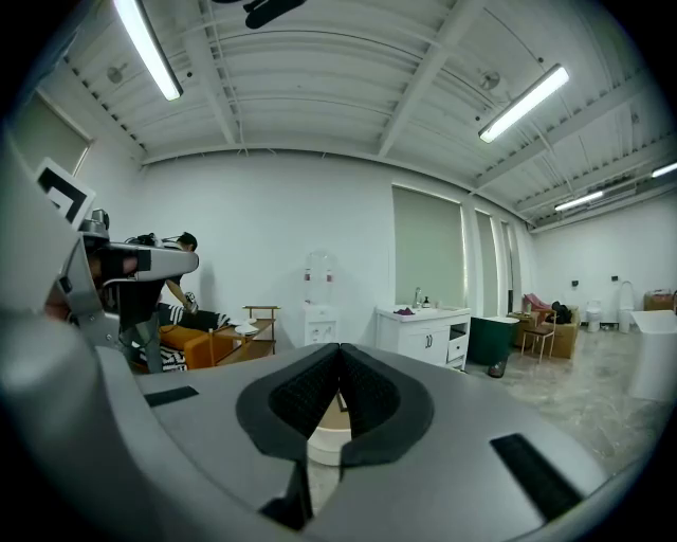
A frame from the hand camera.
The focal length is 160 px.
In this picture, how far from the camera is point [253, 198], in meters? 1.683m
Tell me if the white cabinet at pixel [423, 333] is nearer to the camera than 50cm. no
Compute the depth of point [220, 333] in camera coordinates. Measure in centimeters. 87.1cm
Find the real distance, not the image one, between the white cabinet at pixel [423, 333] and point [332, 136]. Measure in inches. 97.6in
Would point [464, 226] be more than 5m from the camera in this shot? no
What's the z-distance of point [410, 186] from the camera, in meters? 2.079m
